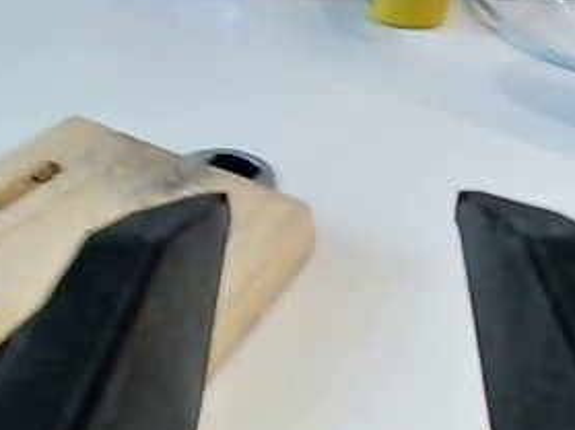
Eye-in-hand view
Q: In the actual world, the spot at pixel (x=534, y=264) is how far from the spot at pixel (x=132, y=247)? Measure in cm. Return JSON.
A: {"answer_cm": 4.6}
Q: dist the spot at pixel (x=254, y=249) to the spot at pixel (x=209, y=202)? Measure in cm. Return JSON.
A: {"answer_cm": 15.2}
Q: If I'm looking through this camera, how far away is the spot at pixel (x=145, y=334)? Measure in cm. Return JSON.
A: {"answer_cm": 6.7}
Q: Is the separation between the spot at pixel (x=132, y=247) and the camera under 6 cm? Return JSON.
A: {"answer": false}
Q: the camera and the spot at pixel (x=209, y=202) more than 16 cm apart? Return JSON.
A: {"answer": false}
